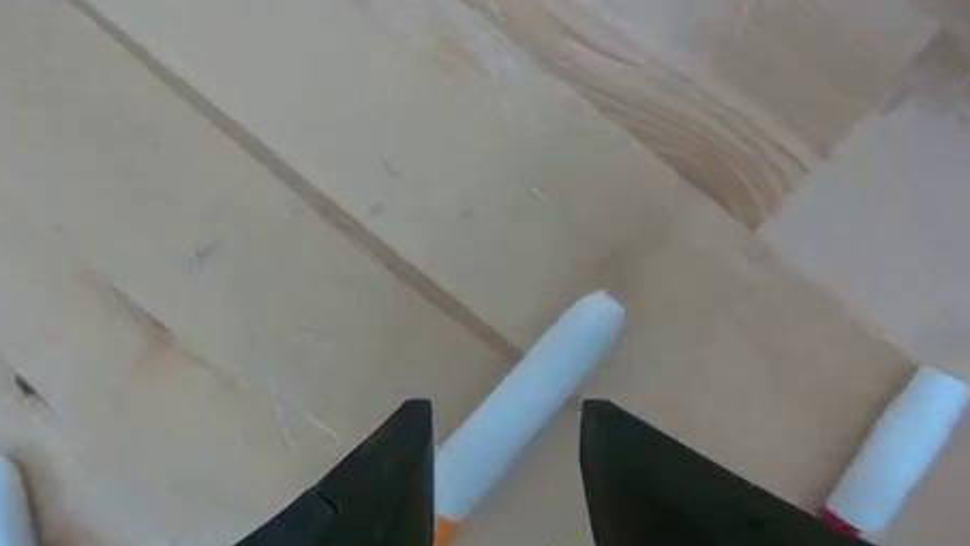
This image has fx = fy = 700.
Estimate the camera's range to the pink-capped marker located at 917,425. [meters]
0.121 metres
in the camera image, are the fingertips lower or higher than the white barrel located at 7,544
Higher
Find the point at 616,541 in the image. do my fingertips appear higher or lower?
Higher
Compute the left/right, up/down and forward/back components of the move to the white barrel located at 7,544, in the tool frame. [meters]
Left by 0.107 metres, down by 0.048 metres, forward by 0.028 metres
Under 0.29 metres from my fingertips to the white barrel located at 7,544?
Yes
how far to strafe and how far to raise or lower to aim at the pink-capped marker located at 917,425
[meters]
Right by 0.073 metres, down by 0.007 metres
